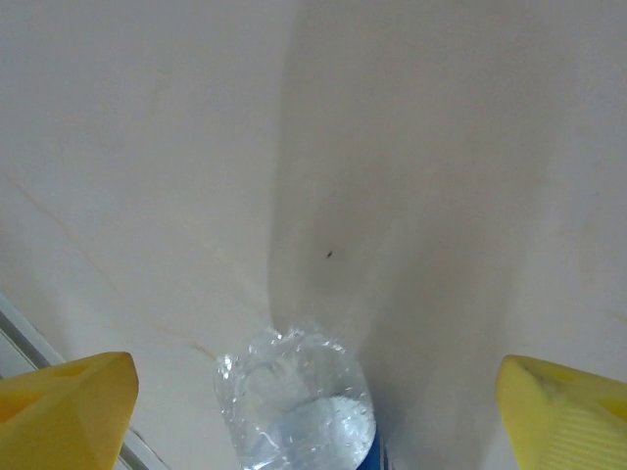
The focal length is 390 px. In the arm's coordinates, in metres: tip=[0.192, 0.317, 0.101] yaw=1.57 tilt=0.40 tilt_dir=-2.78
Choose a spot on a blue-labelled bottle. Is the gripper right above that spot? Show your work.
Blue-labelled bottle: at (295, 399)
Where the gripper would land: (342, 291)
Error right in the picture ≈ -0.022 m
Error up in the picture ≈ -0.054 m
Picture right, in the arm's axes = (cos(yaw), sin(yaw)) = (cos(1.57), sin(1.57)) = (0.001, 1.000)
Picture up, in the arm's axes = (-sin(yaw), cos(yaw)) = (-1.000, 0.001)
Move = error right × picture right + error up × picture up = -0.022 × (0.001, 1.000) + (-0.054) × (-1.000, 0.001) = (0.054, -0.022) m
Goal = tip + move = (0.192, 0.317) + (0.054, -0.022) = (0.246, 0.295) m
Distance to move = √(0.054² + (-0.022)²) = 0.058 m
Lined up (within 0.02 m)? 0.058 ≥ 0.02, so no
